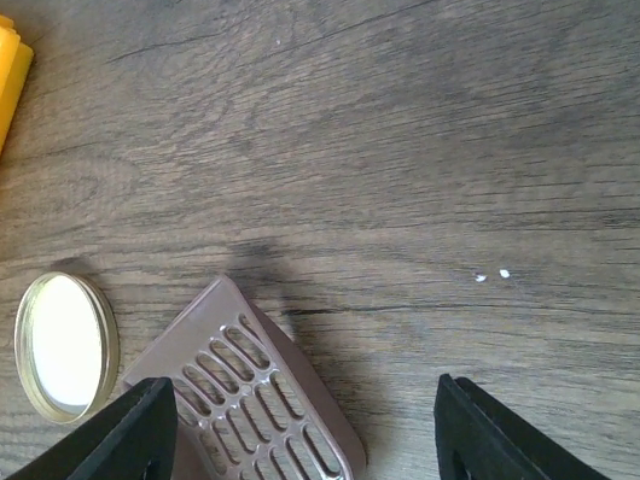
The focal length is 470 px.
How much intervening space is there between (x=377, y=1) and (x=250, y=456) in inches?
7.73

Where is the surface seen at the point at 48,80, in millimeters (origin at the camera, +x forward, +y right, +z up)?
(285, -171, 101)

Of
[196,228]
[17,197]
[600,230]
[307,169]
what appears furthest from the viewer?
[17,197]

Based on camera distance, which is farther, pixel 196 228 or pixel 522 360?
pixel 196 228

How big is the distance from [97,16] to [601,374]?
0.976ft

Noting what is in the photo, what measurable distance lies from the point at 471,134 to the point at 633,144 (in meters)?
0.05

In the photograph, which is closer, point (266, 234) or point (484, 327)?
point (484, 327)

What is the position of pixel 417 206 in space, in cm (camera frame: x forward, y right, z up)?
(17.3, 3.5, 1.2)

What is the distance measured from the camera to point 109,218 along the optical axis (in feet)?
0.84

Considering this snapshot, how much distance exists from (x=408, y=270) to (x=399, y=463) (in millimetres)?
72

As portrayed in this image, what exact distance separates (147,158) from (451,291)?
0.544ft

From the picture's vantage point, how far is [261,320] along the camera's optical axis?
0.18 meters

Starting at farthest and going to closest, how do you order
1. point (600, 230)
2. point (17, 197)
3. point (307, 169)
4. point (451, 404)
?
point (17, 197) → point (307, 169) → point (600, 230) → point (451, 404)

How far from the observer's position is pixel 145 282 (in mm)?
241

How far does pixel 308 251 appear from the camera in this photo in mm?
195

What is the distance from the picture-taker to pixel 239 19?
8.40 inches

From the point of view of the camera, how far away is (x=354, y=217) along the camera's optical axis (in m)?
0.18

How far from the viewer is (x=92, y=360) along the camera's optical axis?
0.843ft

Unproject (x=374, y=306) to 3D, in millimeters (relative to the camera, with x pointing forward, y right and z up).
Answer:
(181, 21, -25)

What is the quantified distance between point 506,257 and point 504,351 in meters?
0.03

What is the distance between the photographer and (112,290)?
253 millimetres

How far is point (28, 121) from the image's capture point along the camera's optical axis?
0.30 m
